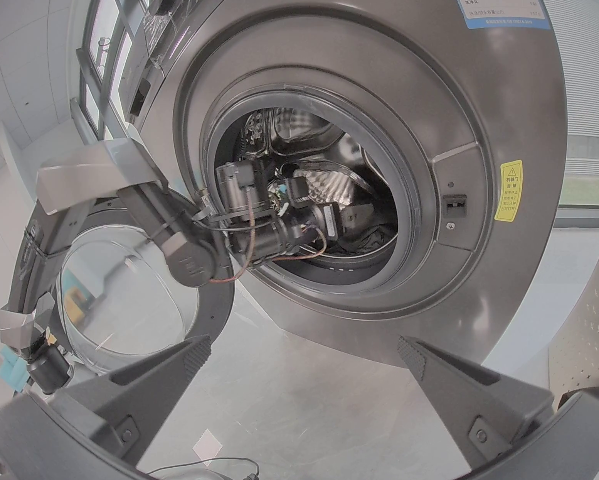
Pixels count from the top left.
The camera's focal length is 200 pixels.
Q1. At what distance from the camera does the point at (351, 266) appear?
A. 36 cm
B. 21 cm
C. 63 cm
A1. A

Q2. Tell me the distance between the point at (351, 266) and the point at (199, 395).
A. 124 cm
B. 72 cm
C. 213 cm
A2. B

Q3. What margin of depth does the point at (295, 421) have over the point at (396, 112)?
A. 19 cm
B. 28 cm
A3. B

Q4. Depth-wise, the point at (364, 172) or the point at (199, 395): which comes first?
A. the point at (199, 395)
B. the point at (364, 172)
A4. B

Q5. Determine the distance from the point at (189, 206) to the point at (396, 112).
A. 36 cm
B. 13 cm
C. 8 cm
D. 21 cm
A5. A

